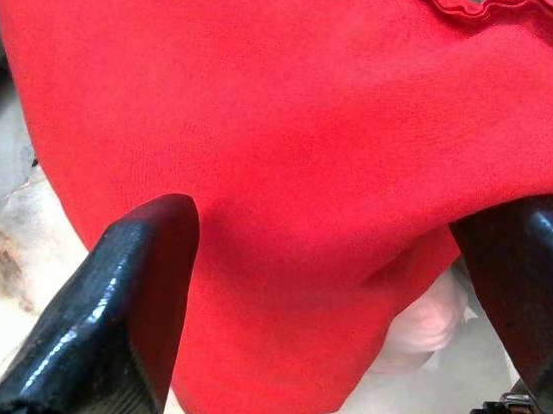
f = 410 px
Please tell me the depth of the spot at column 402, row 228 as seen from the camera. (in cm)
About 8.2cm
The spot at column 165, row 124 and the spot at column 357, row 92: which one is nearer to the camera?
The spot at column 357, row 92
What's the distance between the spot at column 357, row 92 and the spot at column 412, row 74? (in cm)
About 1.2cm
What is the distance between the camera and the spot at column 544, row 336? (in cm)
About 6.5cm
